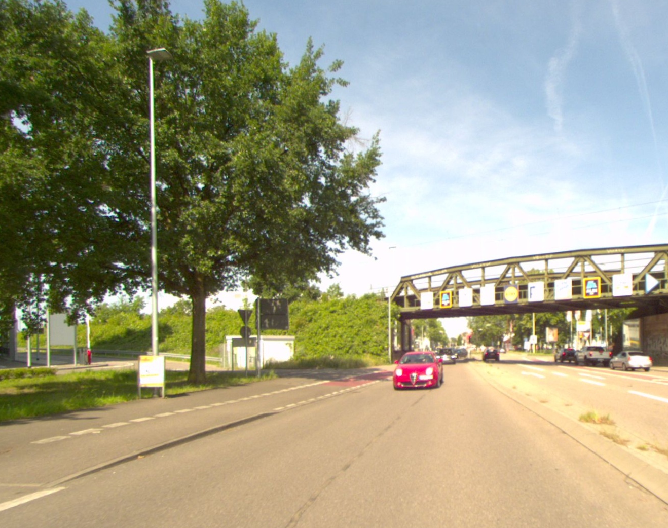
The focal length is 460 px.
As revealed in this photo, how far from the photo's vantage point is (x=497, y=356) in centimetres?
4849

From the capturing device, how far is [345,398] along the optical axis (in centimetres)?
1609

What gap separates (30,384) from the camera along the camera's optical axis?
2376cm

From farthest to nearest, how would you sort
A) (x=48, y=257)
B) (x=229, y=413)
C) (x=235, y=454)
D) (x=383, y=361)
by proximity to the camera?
(x=383, y=361) → (x=48, y=257) → (x=229, y=413) → (x=235, y=454)

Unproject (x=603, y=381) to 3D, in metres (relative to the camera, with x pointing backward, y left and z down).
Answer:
(-18.07, -11.99, 5.03)

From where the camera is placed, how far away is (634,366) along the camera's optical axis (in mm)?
25695

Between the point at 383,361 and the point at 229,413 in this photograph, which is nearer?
the point at 229,413

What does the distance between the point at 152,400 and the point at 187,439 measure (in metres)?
6.45

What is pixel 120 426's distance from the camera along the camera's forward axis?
10.7m

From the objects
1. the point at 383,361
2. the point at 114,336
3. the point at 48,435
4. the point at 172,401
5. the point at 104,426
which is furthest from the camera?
the point at 114,336

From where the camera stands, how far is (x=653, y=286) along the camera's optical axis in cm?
2737

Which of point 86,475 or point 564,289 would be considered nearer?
point 86,475

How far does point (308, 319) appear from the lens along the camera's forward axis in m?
48.6

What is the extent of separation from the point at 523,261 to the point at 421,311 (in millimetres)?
13061

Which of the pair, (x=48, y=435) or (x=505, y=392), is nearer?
(x=48, y=435)

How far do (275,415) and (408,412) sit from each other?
11.2 feet

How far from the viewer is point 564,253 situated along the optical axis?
32.9 metres

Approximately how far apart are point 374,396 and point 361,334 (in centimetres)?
2517

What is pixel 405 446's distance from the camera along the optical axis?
7.27m

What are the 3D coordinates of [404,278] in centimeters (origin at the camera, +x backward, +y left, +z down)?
(-4514, -707, 139)

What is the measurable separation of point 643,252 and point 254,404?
2826 cm

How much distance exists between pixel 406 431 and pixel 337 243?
15.0 m

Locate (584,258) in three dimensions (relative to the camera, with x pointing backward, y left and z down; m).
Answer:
(-31.69, -18.51, -0.72)
